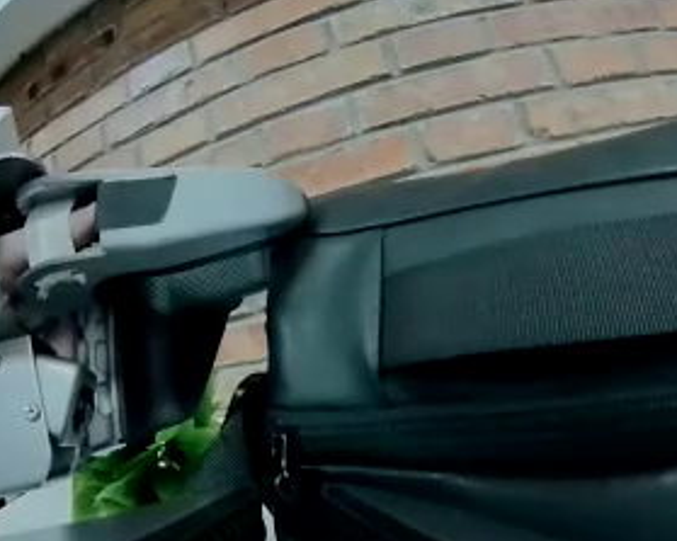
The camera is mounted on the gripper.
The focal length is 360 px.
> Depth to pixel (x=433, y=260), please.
Somewhere near 4.1 in.
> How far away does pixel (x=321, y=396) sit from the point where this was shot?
4.4 in or so.
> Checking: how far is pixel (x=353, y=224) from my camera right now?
Maybe 5.0 in.
